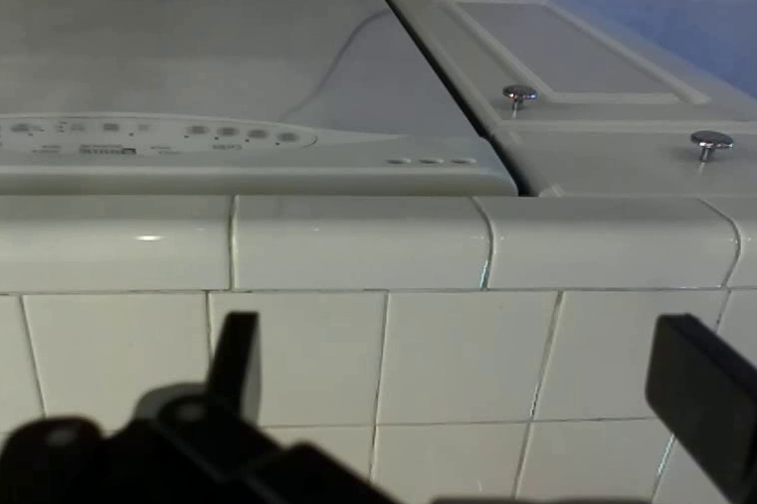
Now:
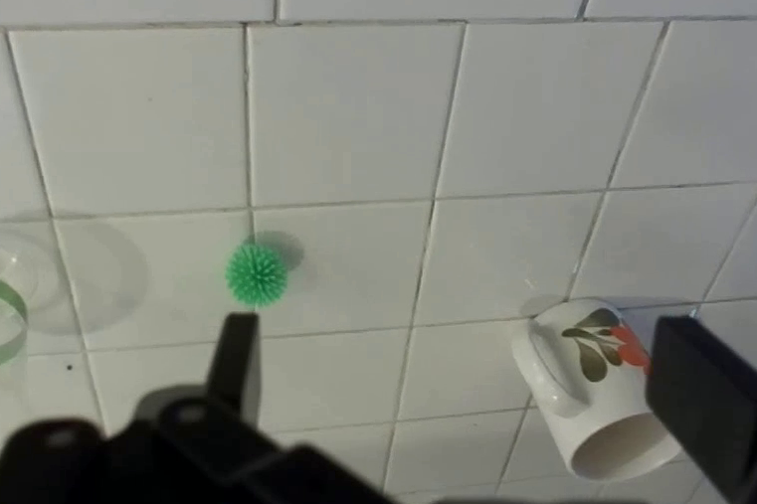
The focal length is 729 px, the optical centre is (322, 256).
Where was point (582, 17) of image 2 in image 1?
[486, 288]
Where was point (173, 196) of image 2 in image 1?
hidden
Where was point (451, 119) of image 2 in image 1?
[383, 362]
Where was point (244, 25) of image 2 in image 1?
[206, 292]
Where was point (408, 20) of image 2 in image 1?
[340, 288]
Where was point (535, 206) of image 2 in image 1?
[467, 432]
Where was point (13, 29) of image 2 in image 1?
[26, 294]
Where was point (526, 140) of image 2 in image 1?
[452, 379]
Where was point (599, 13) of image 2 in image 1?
[499, 285]
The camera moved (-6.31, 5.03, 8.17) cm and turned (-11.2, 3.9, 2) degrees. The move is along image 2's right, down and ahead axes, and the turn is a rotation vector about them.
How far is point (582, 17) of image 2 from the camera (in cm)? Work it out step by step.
Same point in image 1: (486, 288)
Lens distortion: small
Without the rotation = (486, 288) rotated by (11.2, -3.9, -2) degrees = (434, 140)
Parallax in x = 434 - 582 = -148 px
Pixels from centre = 434 - 322 = 112 px
Depth = (focal length * move right - pixels from centre * move ahead) / parallax = (729 * (-6.31) - 112 * 8.17) / (-148) = (-4599.99 - 915.04) / (-148) = -5515.03 / (-148) = 37.3 cm
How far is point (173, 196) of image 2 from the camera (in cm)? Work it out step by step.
Same point in image 1: hidden, so can't triangulate
Estimated depth: about 41.2 cm
